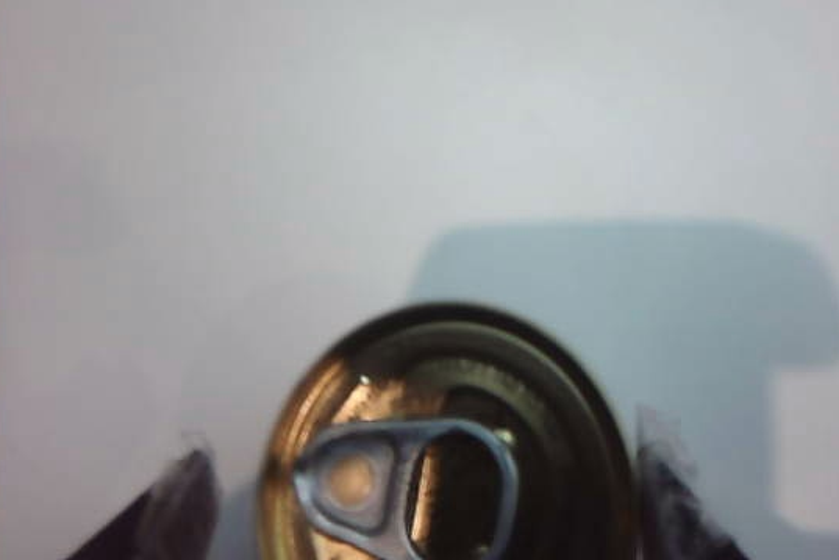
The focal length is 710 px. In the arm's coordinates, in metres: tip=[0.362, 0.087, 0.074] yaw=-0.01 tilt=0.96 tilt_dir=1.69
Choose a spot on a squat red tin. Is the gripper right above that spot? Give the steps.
Squat red tin: pixel (447, 441)
Spot straight below the gripper: (435, 460)
Offset right in the image ≈ 0.002 m
Offset up in the image ≈ 0.002 m
Image right, in the arm's axes = (cos(yaw), sin(yaw)) = (cos(-0.01), sin(-0.01)) = (1.000, -0.010)
Image up, in the arm's axes = (-sin(yaw), cos(yaw)) = (0.010, 1.000)
Move = offset right × image right + offset up × image up = 0.002 × (1.000, -0.010) + 0.002 × (0.010, 1.000) = (0.002, 0.002) m
Goal = tip + move = (0.362, 0.087) + (0.002, 0.002) = (0.364, 0.089) m
Distance to move = √(0.002² + 0.002²) = 0.003 m
Lined up (within 0.02 m)? 0.003 < 0.02, so yes
